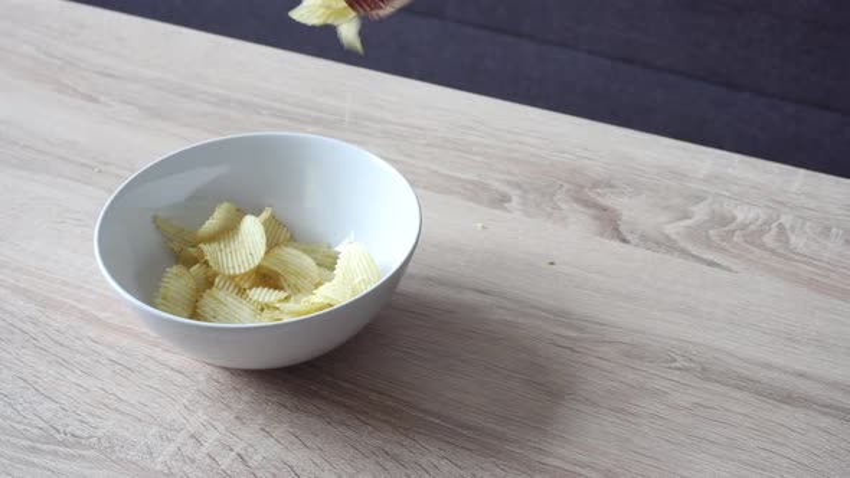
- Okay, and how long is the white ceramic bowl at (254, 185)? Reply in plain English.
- 0.231 meters or so.
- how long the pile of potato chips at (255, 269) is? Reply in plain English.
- About 0.138 meters, I think.
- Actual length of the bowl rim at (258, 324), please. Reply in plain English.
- 0.198 meters end to end.
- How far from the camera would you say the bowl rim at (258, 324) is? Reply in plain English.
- That's 0.872 meters.
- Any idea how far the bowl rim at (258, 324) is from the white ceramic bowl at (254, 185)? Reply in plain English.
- It comes to 0.212 meters.
